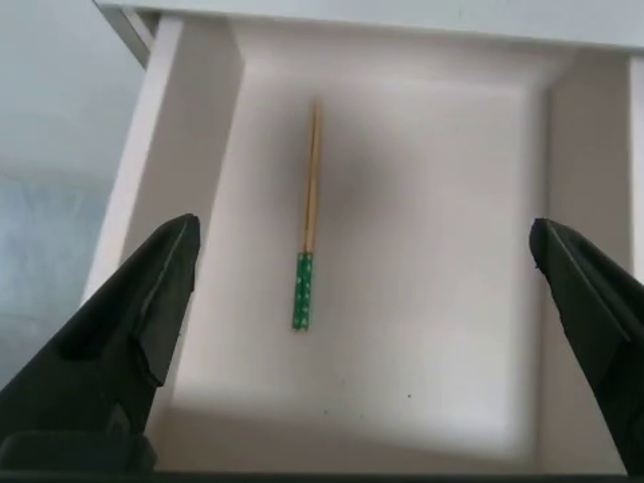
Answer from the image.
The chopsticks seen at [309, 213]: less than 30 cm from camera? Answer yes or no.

No.

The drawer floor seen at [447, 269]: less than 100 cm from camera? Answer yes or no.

Yes.

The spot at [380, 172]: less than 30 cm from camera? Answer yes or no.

No.

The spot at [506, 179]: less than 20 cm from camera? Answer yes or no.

No.

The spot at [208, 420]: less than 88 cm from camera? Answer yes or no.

Yes.

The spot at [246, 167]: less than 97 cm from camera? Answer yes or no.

Yes.

